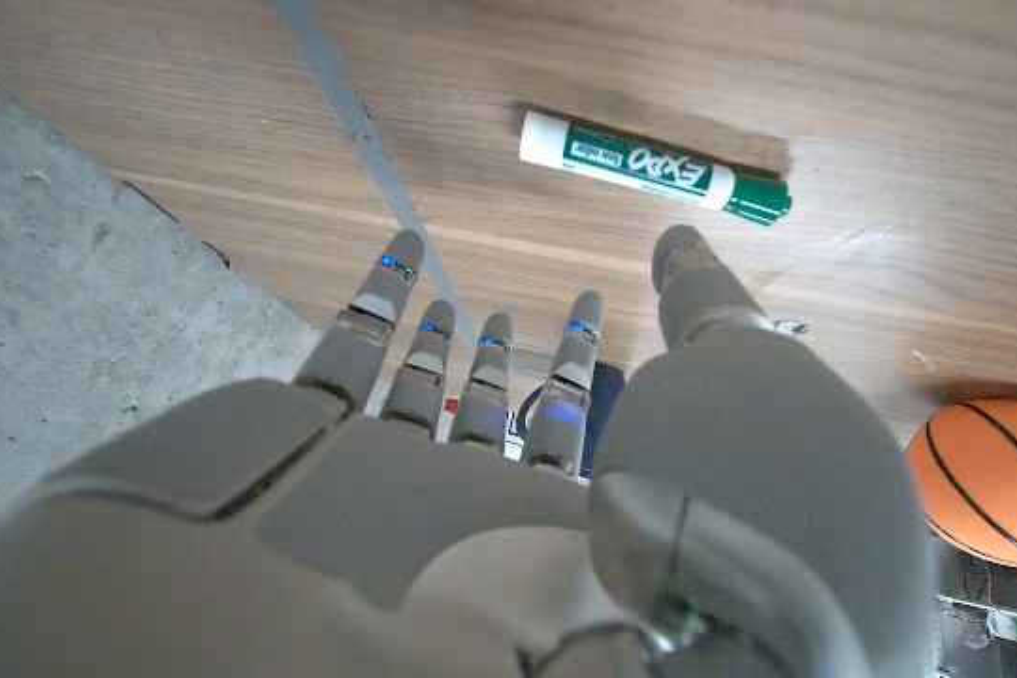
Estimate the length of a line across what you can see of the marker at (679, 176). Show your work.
True size ≈ 11.8 cm
Endpoints: (522, 134), (789, 206)
Size in pixels = √((789 − 522)² + (206 − 134)²) = 277 px
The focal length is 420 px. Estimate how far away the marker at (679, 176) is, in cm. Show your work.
Depth = focal length × true size ÷ size in pixels = 420 × 11.8 ÷ 277 = 17.9 cm
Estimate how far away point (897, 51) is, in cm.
13.2
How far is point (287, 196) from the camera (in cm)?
27.4
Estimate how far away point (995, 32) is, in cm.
12.3
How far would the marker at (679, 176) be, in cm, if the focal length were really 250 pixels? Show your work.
Depth = focal length × true size ÷ size in pixels = 250 × 11.8 ÷ 277 = 10.6 cm
